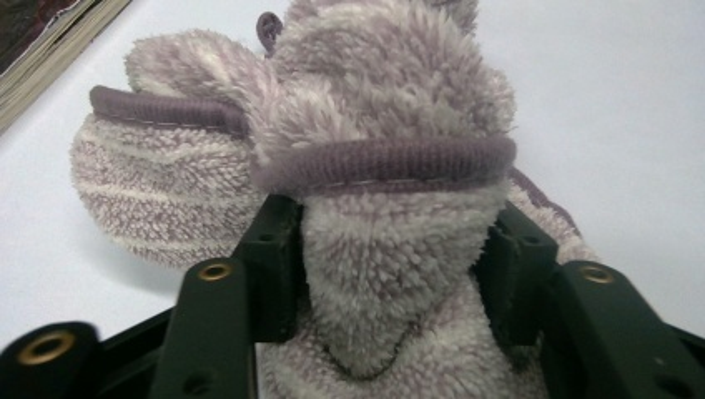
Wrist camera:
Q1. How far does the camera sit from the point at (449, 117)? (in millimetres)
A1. About 69 millimetres

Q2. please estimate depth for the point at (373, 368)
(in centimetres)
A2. About 7.3 centimetres

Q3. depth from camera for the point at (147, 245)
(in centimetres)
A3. About 9.3 centimetres

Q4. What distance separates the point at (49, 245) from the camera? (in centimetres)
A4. About 11.9 centimetres

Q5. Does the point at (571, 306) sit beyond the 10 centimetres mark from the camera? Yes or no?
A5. No

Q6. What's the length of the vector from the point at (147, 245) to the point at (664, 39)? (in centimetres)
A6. About 22.4 centimetres

